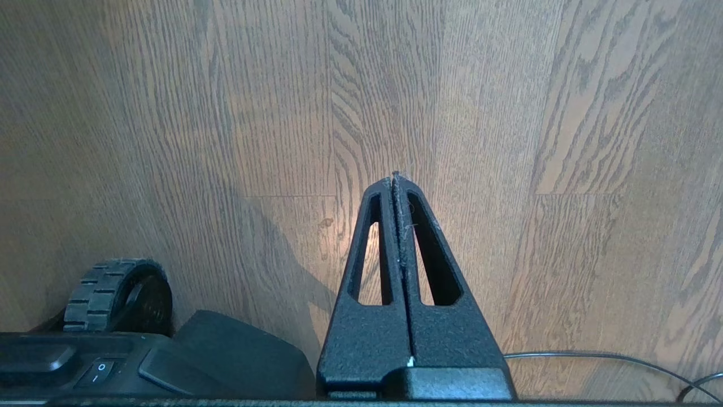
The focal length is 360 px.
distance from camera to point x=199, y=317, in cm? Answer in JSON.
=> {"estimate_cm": 49.0}
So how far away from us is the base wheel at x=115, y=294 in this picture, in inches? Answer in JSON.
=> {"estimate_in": 16.6}
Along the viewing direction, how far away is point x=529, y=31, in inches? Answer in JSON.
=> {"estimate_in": 15.2}
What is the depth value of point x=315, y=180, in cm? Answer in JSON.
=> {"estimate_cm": 46.4}
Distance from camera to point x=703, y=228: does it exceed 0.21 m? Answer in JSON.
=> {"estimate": true}
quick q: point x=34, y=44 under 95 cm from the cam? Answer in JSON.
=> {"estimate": true}
